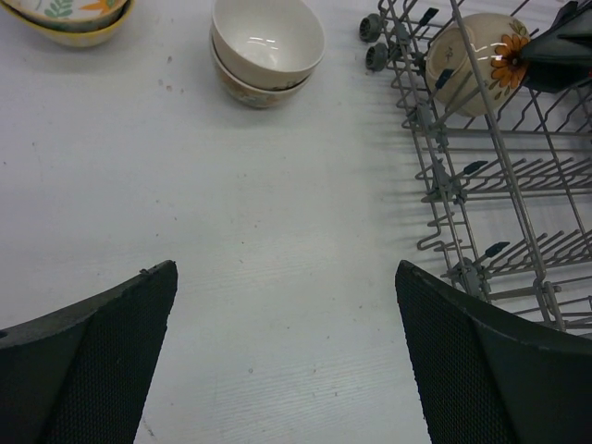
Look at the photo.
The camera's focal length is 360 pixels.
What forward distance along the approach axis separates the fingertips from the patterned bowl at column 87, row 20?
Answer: 28.4cm
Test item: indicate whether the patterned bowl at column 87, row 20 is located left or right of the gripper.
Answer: Left
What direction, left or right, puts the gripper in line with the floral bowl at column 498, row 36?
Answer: Right
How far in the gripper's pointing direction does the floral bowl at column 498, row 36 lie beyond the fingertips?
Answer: 32.2cm
